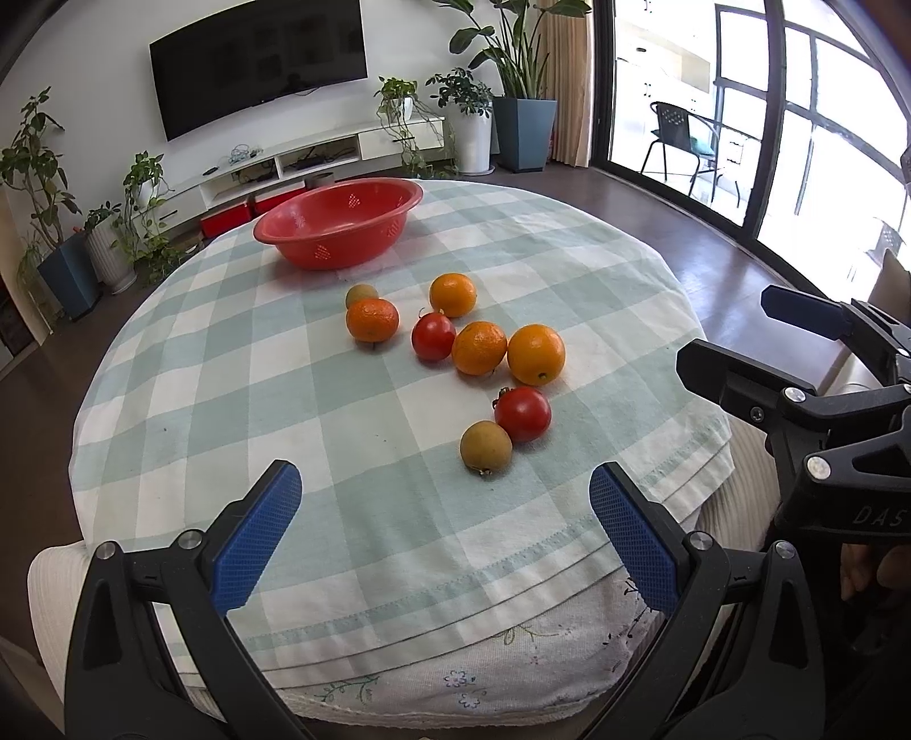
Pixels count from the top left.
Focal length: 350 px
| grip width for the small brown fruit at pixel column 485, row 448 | 2.7 centimetres |
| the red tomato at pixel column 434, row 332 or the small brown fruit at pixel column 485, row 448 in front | the small brown fruit |
